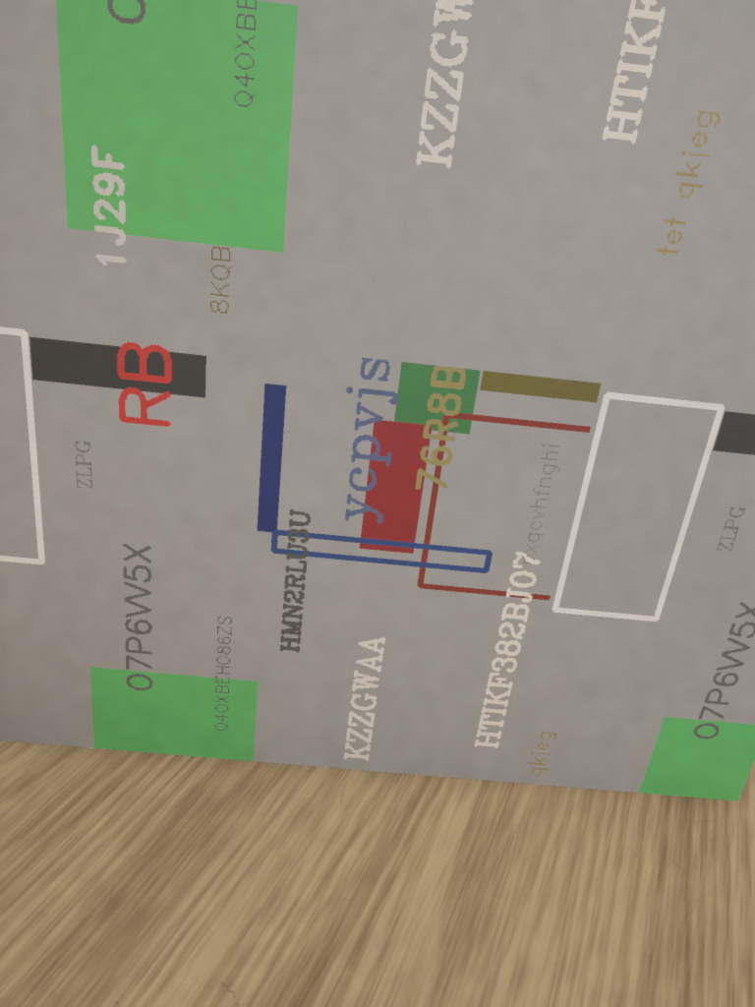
Is point (159, 690) further back in the scene than point (17, 890)? Write 1 for yes and 0 for no. 1
depth from camera for point (80, 1006) approximately 14.5 centimetres
distance from camera to point (514, 601)? approximately 18.2 centimetres
